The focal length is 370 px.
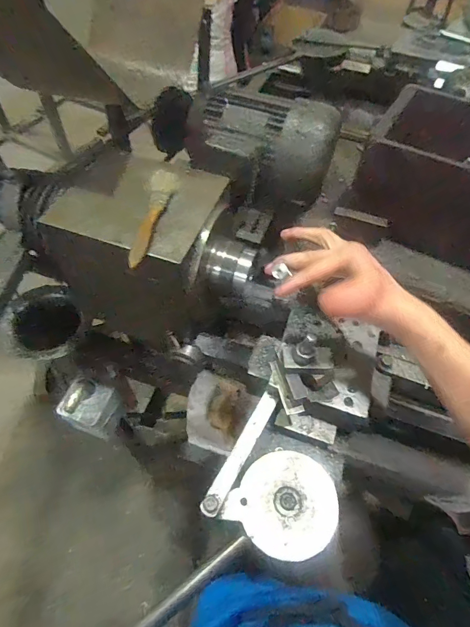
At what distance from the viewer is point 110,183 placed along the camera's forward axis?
1.523 ft

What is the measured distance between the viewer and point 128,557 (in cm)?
125.5

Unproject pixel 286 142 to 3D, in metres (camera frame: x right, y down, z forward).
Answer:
(0.090, -0.298, 0.643)

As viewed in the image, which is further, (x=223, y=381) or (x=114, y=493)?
(x=114, y=493)

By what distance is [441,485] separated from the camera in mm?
649

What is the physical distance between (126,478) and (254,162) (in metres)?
1.178

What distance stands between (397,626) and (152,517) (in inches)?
41.14

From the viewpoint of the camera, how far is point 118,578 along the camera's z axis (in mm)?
1222

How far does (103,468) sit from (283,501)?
1109 mm

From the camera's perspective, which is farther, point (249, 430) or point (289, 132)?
point (289, 132)

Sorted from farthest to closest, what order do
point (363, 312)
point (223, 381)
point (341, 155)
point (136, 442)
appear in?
1. point (136, 442)
2. point (341, 155)
3. point (223, 381)
4. point (363, 312)

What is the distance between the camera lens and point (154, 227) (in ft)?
1.358

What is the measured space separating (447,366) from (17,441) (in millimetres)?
1419

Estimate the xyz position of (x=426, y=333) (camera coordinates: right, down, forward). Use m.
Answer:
(0.171, 0.018, 0.330)

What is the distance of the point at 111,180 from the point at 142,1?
1.332ft

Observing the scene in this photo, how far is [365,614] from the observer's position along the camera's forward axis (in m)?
0.458

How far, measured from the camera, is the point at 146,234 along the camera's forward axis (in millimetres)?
402

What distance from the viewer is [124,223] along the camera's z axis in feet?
1.429

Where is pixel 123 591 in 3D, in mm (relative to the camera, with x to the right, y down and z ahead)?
(-365, 912, 1209)

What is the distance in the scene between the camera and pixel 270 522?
1.231ft

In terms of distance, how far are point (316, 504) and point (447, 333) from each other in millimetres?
216

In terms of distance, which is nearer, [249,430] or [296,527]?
[296,527]

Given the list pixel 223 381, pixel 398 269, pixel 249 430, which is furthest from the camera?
pixel 398 269
